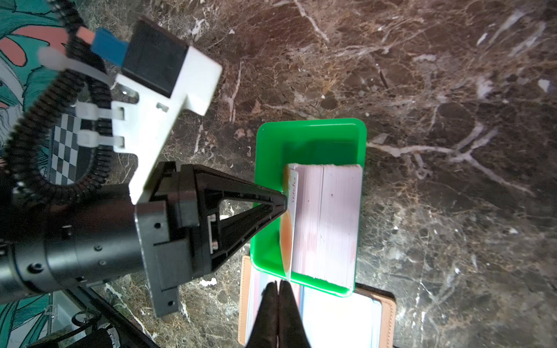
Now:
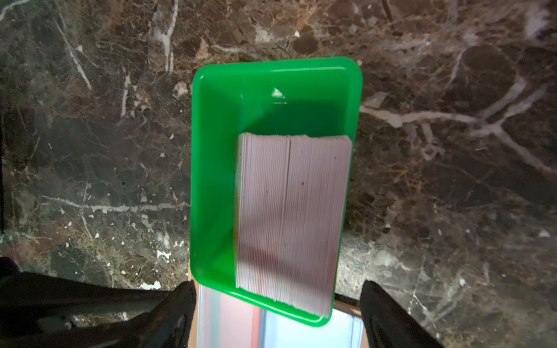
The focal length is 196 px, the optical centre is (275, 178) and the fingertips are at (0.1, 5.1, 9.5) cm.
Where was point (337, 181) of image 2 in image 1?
[353, 193]
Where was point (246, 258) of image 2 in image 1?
[294, 247]
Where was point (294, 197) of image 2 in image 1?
[327, 204]
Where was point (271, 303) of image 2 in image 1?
[311, 281]
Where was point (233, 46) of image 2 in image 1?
[278, 104]
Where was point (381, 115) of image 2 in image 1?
[384, 148]
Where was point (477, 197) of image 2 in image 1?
[460, 205]
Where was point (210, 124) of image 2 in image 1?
[267, 158]
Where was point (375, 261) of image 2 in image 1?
[388, 256]
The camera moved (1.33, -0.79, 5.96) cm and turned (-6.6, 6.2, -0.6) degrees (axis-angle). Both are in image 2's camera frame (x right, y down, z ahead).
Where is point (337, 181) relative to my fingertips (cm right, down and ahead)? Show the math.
Match in image 1: (353, 193)
Lens distortion: small, but non-square pixels can throw off triangulation
Depth by eye ≈ 9.1 cm
Right of the camera = (x - centre x) * depth / focal length = (337 - 275) * 9.1 / 196 = 2.9 cm
Down from the camera = (y - centre y) * depth / focal length = (181 - 178) * 9.1 / 196 = 0.1 cm
From the fingertips = (right, down, depth) - fingertips = (2.9, 0.1, 9.1) - (0.1, 5.1, 9.5) = (2.8, -5.0, -0.4) cm
Between the fingers? no
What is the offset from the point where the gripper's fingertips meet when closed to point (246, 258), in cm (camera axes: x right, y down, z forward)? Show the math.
Match in image 1: (294, 247)
Lens distortion: small
Corrected for the turn = (294, 247) rotated by (6.6, -6.2, 0.6) degrees = (272, 222)
Shift in y = 222 - 258 = -36 px
Pixels from centre = 222 - 178 = 44 px
Depth = (focal length * move down - pixels from centre * move ahead) / shift = (196 * (-0.79) - 44 * 5.96) / (-36) = (-154.84 - 262.24) / (-36) = -417.08 / (-36) = 11.6 cm
Right of the camera ≈ -1.8 cm
Down from the camera ≈ 4.4 cm
From the fingertips = (right, down, depth) - fingertips = (-1.8, 4.4, 11.6) - (0.1, 5.1, 9.5) = (-1.9, -0.7, 2.1) cm
Between the fingers? no
